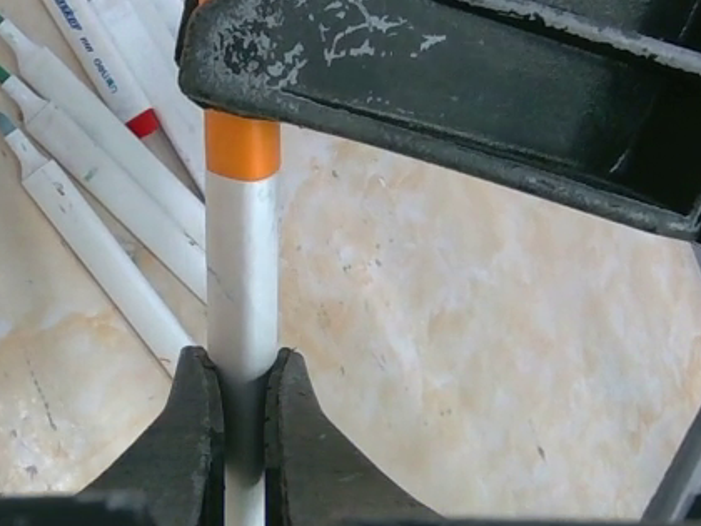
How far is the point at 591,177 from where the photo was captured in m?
0.121

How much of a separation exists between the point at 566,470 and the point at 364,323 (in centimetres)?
16.1

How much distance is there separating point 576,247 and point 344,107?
369 millimetres

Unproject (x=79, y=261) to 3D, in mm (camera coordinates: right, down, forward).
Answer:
(-86, -1, 218)

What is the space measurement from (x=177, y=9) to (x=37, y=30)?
0.050 metres

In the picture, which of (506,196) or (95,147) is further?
(506,196)

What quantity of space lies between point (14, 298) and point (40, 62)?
74 mm

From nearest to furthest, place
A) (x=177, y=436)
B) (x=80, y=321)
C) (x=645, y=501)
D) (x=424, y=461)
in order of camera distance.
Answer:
(x=177, y=436), (x=80, y=321), (x=424, y=461), (x=645, y=501)

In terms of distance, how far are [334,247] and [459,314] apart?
8.4 centimetres

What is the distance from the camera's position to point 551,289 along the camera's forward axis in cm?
42.2

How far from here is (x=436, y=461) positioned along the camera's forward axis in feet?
1.051

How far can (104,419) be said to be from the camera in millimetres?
213

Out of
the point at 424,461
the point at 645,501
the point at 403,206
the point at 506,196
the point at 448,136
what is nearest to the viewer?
the point at 448,136

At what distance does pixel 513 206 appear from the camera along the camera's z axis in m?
0.411

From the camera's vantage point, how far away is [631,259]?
50.2 cm

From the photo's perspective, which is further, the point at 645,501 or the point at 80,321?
the point at 645,501

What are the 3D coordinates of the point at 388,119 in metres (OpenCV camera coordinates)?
(0.005, -0.022, 0.112)

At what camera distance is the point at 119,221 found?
0.229 metres

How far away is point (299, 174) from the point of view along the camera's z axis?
29.7cm

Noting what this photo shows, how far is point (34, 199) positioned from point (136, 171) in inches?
1.37

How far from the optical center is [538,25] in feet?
0.359

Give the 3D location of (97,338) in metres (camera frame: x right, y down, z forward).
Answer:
(-0.079, 0.024, 0.217)
